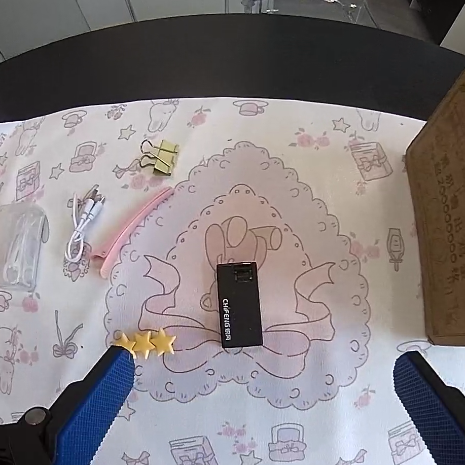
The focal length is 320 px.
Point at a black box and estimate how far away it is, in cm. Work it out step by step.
Pixel: (240, 303)
Opposite edges: (235, 263), (242, 347)
Size in pixels = √((242 - 235)² + (347 - 263)²) = 84 px
Real size ≈ 6.6 cm
Depth = focal length · real size / size in pixels = 320 · 6.6 / 84 = 25.1 cm
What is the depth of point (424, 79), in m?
0.315
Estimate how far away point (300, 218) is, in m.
0.266
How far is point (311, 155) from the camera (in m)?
0.282
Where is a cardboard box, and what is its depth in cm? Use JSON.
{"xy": [459, 225], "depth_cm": 20.2}
